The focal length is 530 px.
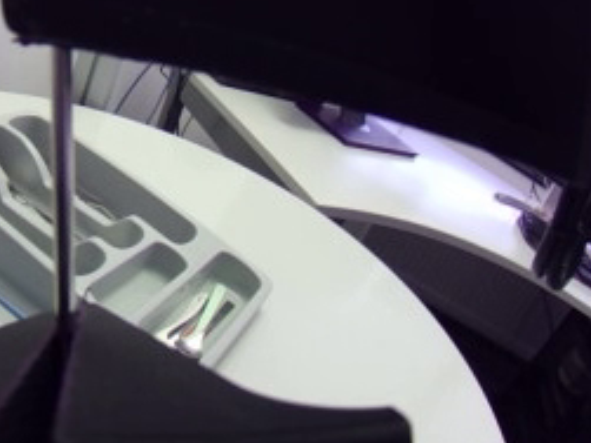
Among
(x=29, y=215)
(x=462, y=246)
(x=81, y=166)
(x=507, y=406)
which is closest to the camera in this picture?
(x=29, y=215)

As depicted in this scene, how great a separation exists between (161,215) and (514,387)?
2010 mm

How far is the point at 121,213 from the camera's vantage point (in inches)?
22.32

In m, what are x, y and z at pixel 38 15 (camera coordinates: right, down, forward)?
(-0.029, -0.025, 0.054)

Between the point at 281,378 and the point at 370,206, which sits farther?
the point at 370,206

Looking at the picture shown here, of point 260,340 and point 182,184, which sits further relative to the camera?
point 182,184

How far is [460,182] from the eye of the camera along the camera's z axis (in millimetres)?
1553

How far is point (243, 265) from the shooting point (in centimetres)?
56.2

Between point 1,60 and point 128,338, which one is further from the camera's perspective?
point 1,60

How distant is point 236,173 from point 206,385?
2.598 feet

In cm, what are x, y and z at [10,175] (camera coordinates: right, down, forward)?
(-31.1, -4.9, 52.6)

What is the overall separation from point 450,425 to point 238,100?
2.855 feet

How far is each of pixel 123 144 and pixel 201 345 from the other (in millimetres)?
400

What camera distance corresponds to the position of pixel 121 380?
61 millimetres

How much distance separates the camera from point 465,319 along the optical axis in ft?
7.539

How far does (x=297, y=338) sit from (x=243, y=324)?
9.8 cm

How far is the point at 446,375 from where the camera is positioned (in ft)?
2.115

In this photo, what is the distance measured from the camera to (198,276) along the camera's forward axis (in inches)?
20.46

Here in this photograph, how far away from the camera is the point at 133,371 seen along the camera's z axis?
2.61 inches

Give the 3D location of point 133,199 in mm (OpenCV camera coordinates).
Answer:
(-177, -24, 565)

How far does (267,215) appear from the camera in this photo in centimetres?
77.2

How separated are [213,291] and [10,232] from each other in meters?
0.222

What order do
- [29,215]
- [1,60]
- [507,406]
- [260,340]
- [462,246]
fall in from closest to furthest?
[29,215] → [260,340] → [1,60] → [462,246] → [507,406]
